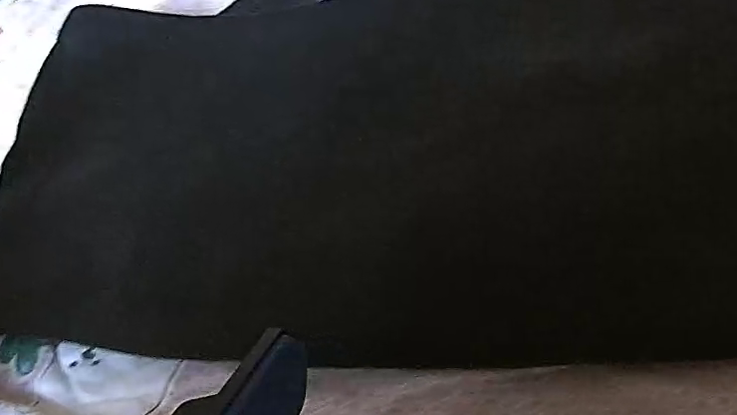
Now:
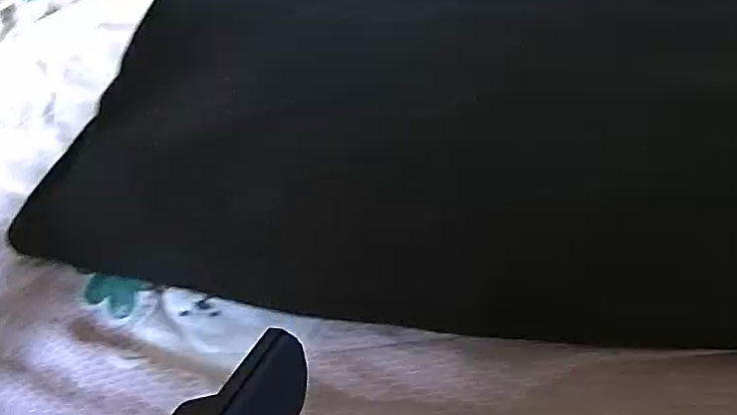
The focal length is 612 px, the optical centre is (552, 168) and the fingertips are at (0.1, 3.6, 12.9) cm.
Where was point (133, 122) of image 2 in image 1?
[33, 181]
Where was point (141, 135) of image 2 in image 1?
[41, 192]
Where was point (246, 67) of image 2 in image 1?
[126, 112]
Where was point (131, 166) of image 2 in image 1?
[28, 225]
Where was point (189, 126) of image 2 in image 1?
[76, 179]
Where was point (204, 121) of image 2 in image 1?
[88, 172]
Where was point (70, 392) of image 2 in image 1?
out of view
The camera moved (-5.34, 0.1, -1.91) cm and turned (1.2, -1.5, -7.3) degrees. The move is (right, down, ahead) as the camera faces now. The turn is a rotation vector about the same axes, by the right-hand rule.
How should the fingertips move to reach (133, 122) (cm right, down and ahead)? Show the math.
Same point in image 1: (33, 181)
Lens distortion: too large to triangulate
Estimated depth ≈ 26.1 cm
Right of the camera ≈ -21.6 cm
Down from the camera ≈ -2.4 cm
From the fingertips = (right, down, depth) − fingertips = (-21.6, -2.4, 26.1) − (0.1, 3.6, 12.9) = (-21.7, -6.0, 13.2) cm
If I closed now, would that point be between the fingertips? no
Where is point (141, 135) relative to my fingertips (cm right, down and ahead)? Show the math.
Same point in image 1: (41, 192)
Lens distortion: too large to triangulate
Estimated depth ≈ 25.6 cm
Right of the camera ≈ -20.6 cm
Down from the camera ≈ -1.7 cm
From the fingertips = (right, down, depth) − fingertips = (-20.6, -1.7, 25.6) − (0.1, 3.6, 12.9) = (-20.7, -5.3, 12.7) cm
If I closed now, would that point be between the fingertips? no
